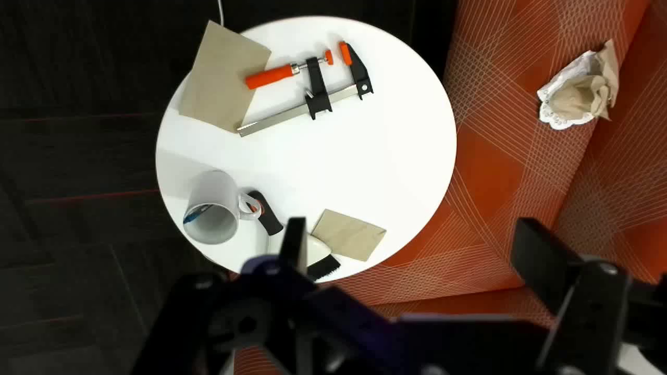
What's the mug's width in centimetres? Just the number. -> 12.3
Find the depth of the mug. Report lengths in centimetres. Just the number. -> 71.7
